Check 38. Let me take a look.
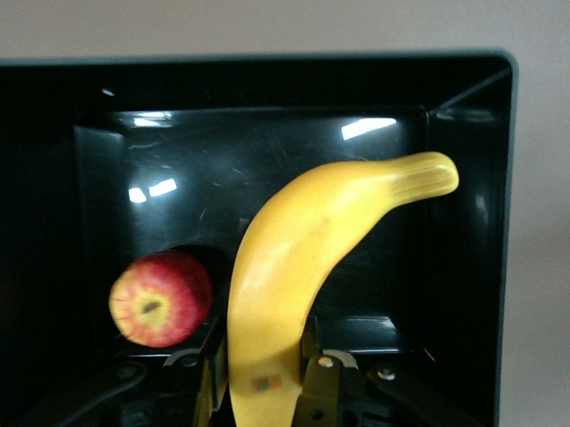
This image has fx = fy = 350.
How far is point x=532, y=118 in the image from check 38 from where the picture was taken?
About 29 cm
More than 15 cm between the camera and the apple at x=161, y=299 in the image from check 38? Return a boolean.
True
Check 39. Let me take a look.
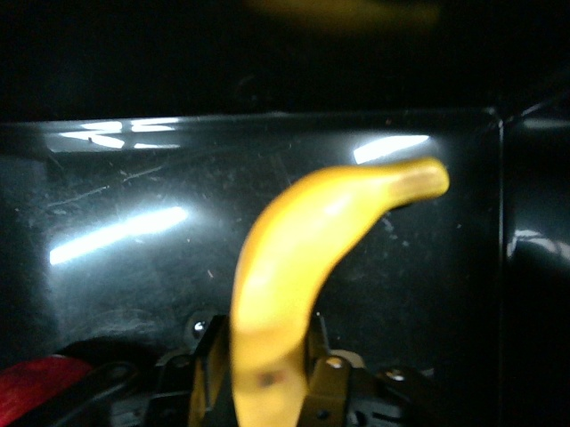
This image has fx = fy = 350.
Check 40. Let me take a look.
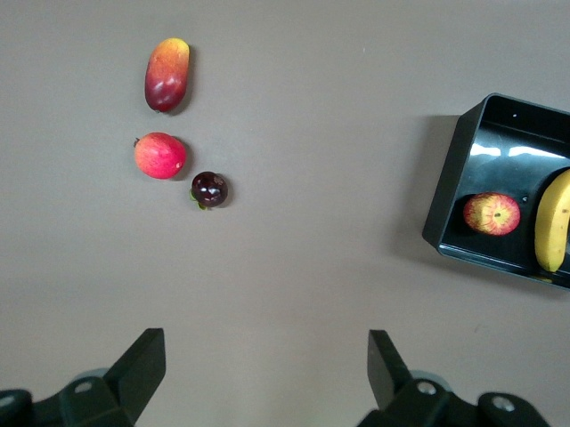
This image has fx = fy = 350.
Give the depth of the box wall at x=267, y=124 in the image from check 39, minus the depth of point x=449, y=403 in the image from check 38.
7 cm
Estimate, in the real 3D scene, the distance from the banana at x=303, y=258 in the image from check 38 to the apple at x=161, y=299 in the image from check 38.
About 15 cm
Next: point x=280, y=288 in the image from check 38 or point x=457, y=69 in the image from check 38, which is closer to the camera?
Point x=280, y=288 in the image from check 38
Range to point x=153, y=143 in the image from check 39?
About 17 cm
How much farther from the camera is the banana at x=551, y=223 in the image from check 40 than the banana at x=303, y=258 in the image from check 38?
42 cm
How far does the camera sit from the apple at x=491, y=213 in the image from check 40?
About 53 cm
